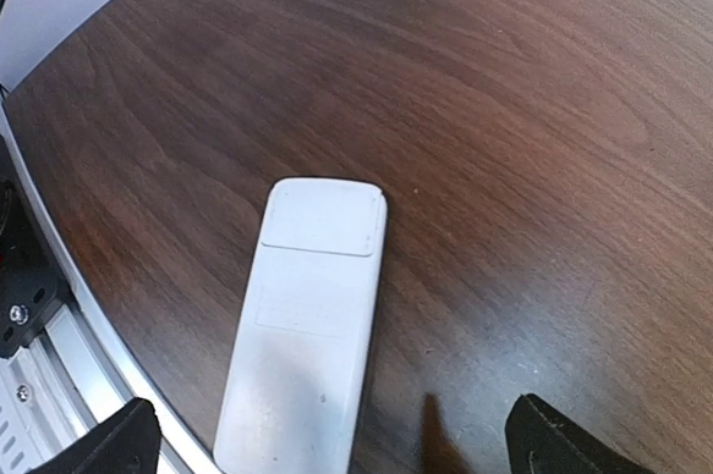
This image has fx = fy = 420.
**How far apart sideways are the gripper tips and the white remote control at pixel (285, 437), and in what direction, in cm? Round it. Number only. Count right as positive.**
-2

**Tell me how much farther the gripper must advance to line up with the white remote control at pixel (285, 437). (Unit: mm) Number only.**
31

